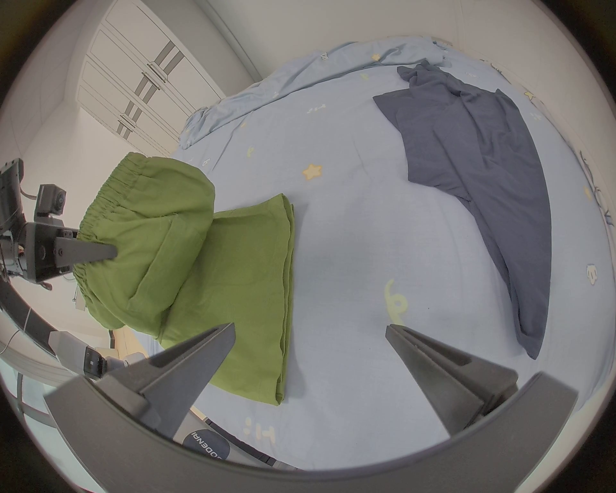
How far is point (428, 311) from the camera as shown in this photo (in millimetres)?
136

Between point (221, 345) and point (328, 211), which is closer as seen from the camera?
point (221, 345)

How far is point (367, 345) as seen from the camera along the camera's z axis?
148mm

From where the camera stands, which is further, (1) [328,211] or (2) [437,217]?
(1) [328,211]

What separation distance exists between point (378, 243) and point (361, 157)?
14.8 cm

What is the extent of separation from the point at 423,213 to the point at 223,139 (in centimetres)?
68.1

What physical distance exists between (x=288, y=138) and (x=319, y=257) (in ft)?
0.974

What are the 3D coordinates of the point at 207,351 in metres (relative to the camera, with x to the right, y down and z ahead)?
(-0.046, 0.048, 0.061)

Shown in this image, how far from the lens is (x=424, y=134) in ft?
0.660

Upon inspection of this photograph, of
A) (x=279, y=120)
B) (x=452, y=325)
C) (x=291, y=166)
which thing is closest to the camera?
(x=452, y=325)

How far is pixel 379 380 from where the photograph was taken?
13.0 cm

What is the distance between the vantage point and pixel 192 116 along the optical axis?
0.793 meters

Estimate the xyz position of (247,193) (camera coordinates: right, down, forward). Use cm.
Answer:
(-11.9, -10.7, 31.1)

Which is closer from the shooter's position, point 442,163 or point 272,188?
point 442,163

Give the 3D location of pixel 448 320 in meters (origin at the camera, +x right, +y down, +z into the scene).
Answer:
(0.139, 0.073, 0.125)

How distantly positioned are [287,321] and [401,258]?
149 millimetres

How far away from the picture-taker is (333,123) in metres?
0.299

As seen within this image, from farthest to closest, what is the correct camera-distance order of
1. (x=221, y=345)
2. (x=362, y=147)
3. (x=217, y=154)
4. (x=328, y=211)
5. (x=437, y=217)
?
(x=217, y=154) > (x=362, y=147) > (x=328, y=211) > (x=437, y=217) > (x=221, y=345)

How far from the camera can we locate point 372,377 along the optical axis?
0.133 meters

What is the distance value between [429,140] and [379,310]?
0.260 m

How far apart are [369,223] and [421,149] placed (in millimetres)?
150

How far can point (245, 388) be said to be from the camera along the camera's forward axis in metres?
0.151

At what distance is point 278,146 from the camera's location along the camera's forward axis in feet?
1.101
